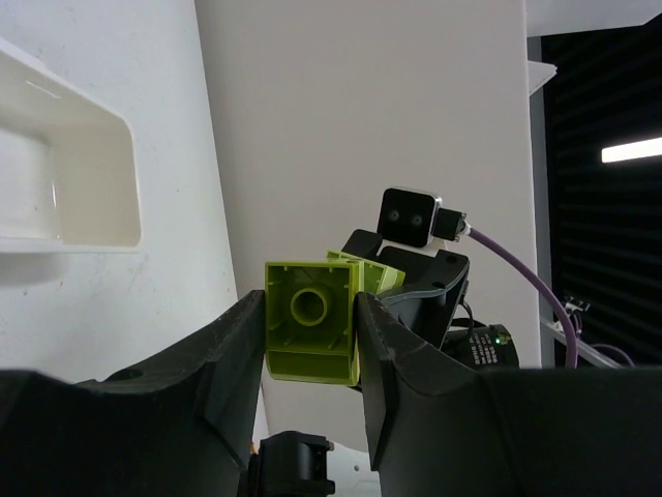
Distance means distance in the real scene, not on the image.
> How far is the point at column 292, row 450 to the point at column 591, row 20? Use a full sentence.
A string stretched from the point at column 292, row 450 to the point at column 591, row 20 would measure 56.3 inches.
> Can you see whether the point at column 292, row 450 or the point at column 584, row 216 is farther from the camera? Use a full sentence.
In this photo, of the point at column 292, row 450 and the point at column 584, row 216, the more distant one is the point at column 584, row 216.
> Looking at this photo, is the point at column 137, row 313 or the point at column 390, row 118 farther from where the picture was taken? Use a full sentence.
Between the point at column 137, row 313 and the point at column 390, row 118, the one lying at greater depth is the point at column 390, row 118.
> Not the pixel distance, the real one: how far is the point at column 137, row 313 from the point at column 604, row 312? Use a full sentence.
The point at column 137, row 313 and the point at column 604, row 312 sit about 142.6 inches from each other.
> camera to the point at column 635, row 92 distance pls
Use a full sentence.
From where the picture was taken, the point at column 635, row 92 is about 104.5 inches away.
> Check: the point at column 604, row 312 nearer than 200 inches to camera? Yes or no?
yes
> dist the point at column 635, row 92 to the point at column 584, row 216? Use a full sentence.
The distance separating the point at column 635, row 92 and the point at column 584, row 216 is roughly 38.6 inches.
